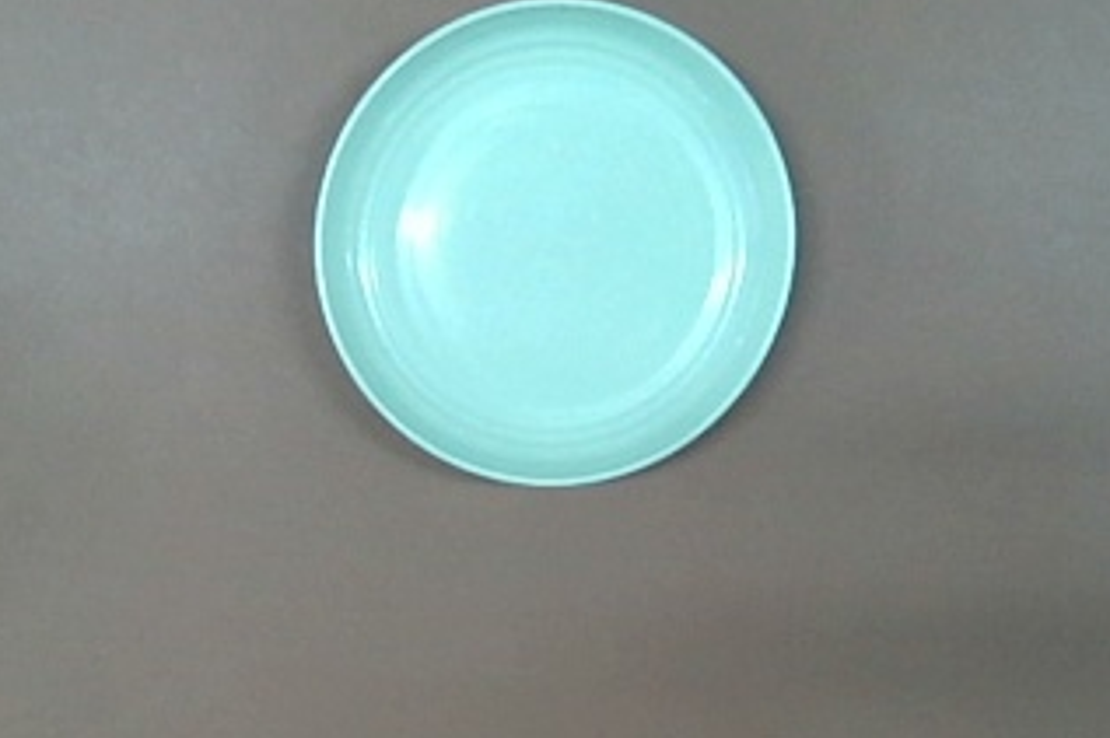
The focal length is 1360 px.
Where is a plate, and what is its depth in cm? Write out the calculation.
Pixel: (558, 204)
Endpoints: (316, 241), (796, 241)
Apparent size = 796 − 316 = 480 px
Physical size ≈ 20.0 cm
Distance from the camera = focal length × physical size ÷ apparent size = 1360 × 20.0 ÷ 480 = 56.7 cm
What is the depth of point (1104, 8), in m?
0.558
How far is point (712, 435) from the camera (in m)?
0.597
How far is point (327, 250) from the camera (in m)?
0.568
